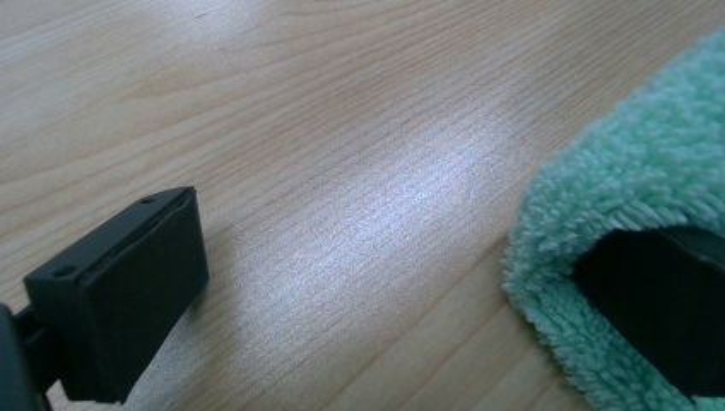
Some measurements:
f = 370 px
Query: Please tell me whether pixel (182, 346) or pixel (103, 245) is farther from the camera.
Result: pixel (182, 346)
Query: between the cloth at (616, 187) and pixel (21, 178) which is further from camera
Result: pixel (21, 178)
Query: Is pixel (289, 329) further back in the scene than pixel (541, 95)?
Result: No
Query: Please give distance of the cloth at (616, 187) from pixel (21, 178). Answer in metres. Number only.
Result: 0.144
Query: At what distance from the camera does pixel (24, 129) appear in metres? Number only.
Result: 0.109
Query: Estimate the distance between the camera and pixel (414, 214). Answer in metres. Number only.
Result: 0.102
Query: What is the Euclidean distance between pixel (289, 329) and pixel (414, 214) in metres? Number only.
Result: 0.044
